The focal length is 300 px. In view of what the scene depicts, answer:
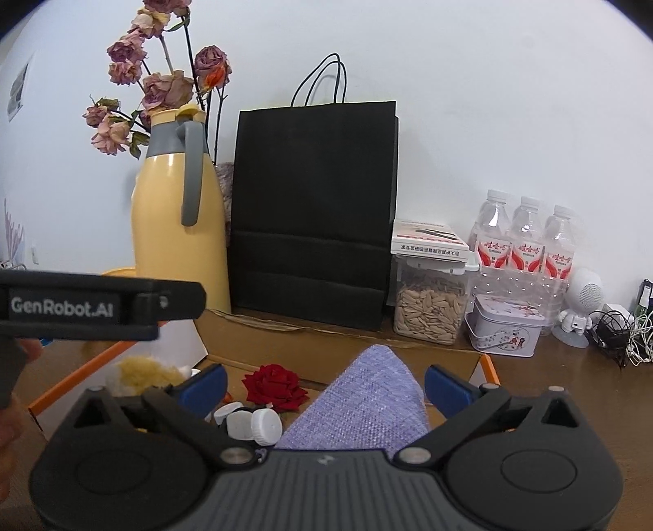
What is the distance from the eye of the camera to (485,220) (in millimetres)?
433

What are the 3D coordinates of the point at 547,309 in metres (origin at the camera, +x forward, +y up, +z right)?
(0.416, -0.024, 0.374)

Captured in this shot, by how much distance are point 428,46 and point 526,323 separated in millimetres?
483

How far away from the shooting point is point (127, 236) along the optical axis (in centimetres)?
70.2

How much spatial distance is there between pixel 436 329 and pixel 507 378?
0.125 metres

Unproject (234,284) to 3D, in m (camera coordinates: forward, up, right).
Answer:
(0.503, 0.016, -0.159)

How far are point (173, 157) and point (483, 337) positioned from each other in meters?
0.478

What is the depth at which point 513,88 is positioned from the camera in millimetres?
356

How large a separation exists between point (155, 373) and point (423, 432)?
0.156m

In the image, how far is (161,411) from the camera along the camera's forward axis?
69 mm

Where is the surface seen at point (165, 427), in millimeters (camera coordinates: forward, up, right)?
(68, -36, -44)

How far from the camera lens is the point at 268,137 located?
16.26 inches

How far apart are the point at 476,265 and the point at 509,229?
5.28 inches

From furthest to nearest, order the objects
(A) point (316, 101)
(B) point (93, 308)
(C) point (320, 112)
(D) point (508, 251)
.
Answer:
(A) point (316, 101), (D) point (508, 251), (C) point (320, 112), (B) point (93, 308)

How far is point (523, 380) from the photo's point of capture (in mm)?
326

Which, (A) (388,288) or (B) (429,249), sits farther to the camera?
(A) (388,288)

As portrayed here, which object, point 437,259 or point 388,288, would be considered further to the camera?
point 388,288

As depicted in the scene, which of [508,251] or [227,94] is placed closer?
[508,251]

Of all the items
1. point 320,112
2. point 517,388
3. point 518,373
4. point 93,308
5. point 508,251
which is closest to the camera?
point 93,308

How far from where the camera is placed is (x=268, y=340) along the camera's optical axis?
1.032ft

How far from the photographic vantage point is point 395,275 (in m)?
0.431

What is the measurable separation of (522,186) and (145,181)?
578mm

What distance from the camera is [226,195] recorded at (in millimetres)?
475
